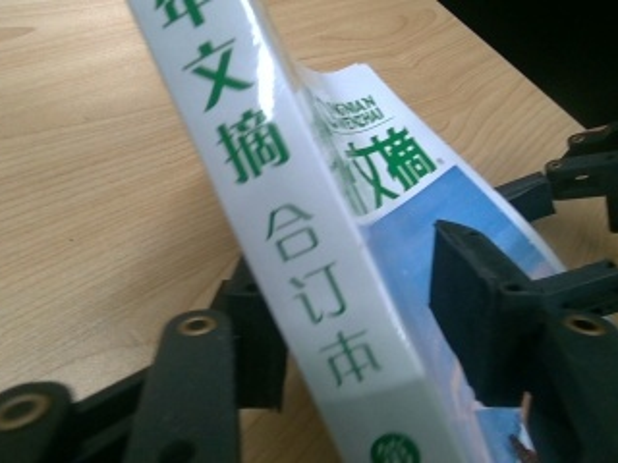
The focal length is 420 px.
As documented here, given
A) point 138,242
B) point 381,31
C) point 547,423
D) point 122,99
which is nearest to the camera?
point 547,423

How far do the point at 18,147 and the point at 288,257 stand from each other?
0.153 meters

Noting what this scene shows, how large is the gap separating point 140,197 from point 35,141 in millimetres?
46

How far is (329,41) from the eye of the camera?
274 millimetres

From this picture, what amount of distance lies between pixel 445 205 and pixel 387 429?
0.494 ft

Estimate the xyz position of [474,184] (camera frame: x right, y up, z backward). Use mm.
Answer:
(83, 24, -208)

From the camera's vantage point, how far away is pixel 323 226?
2.54 inches

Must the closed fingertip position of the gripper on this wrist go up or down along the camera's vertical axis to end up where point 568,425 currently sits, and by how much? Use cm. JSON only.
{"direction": "down", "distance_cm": 2.1}

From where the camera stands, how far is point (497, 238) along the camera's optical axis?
0.202m

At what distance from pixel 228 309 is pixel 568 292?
0.136 metres

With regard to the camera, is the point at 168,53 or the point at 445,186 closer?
the point at 168,53

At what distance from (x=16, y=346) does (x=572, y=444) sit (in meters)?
0.147

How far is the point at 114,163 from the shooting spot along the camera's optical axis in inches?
6.90

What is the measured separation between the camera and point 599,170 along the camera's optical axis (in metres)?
0.190

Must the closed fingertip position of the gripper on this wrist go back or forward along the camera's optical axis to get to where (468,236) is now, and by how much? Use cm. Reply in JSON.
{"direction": "back", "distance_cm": 2.1}

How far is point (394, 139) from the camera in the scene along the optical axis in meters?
0.203

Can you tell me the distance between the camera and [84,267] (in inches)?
5.88

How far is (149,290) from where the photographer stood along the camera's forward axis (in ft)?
0.500

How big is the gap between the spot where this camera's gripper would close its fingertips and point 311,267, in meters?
0.049

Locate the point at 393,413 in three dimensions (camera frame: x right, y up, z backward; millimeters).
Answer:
(13, -28, -64)

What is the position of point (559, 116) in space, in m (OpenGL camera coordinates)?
(0.202, 0.093, -0.331)

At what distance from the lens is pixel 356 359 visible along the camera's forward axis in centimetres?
6.4

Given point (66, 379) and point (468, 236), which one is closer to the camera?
point (468, 236)

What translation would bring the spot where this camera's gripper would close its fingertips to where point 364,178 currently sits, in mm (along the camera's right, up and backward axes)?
(12, 31, -72)

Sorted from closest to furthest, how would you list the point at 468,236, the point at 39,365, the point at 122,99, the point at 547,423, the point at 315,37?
1. the point at 547,423
2. the point at 468,236
3. the point at 39,365
4. the point at 122,99
5. the point at 315,37

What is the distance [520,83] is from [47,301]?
1.173 ft
